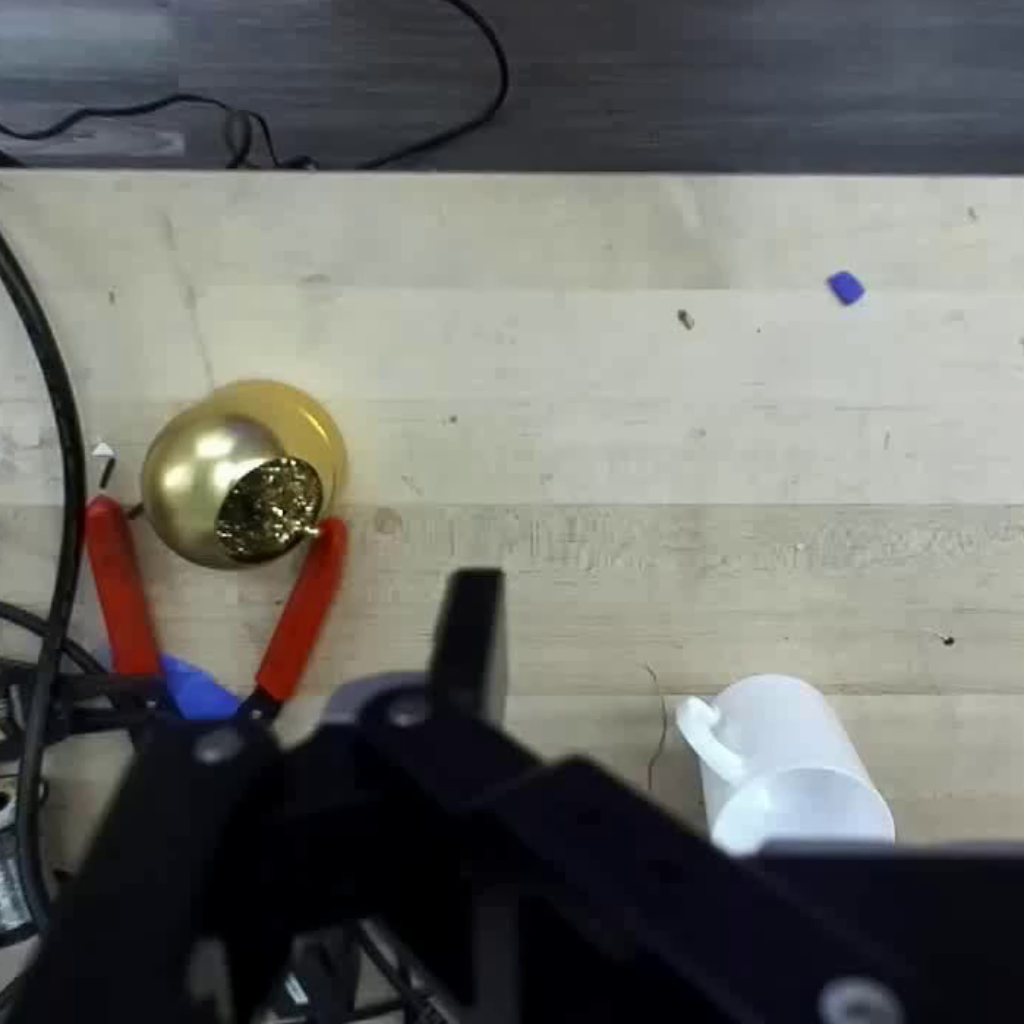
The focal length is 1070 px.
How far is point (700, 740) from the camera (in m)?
0.420
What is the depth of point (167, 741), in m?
0.106
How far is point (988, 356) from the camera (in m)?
0.449
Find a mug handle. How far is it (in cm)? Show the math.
Position in the image: (696, 714)
Edges: (685, 698), (731, 783)
Apparent span = sqrt((731 - 685)^2 + (783 - 698)^2) = 97 px
Physical span ≈ 3.8 cm
Depth = focal length * physical span / apparent span = 1070 * 3.8 / 97 = 41.9 cm
